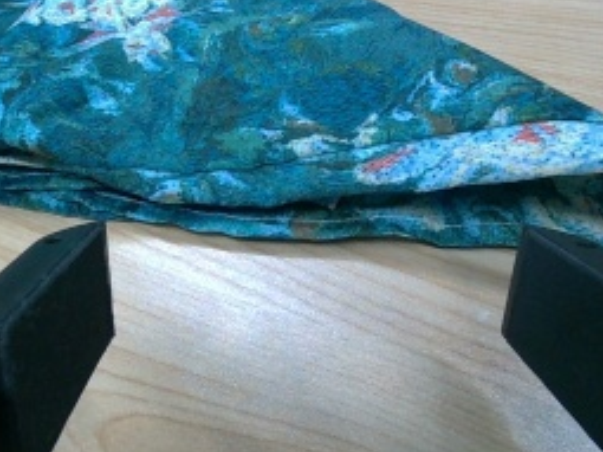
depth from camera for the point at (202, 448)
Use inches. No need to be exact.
Its depth is about 4 inches.

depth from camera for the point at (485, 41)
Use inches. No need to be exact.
Its depth is about 7 inches.

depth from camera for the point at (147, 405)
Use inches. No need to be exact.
Its depth is about 5 inches.

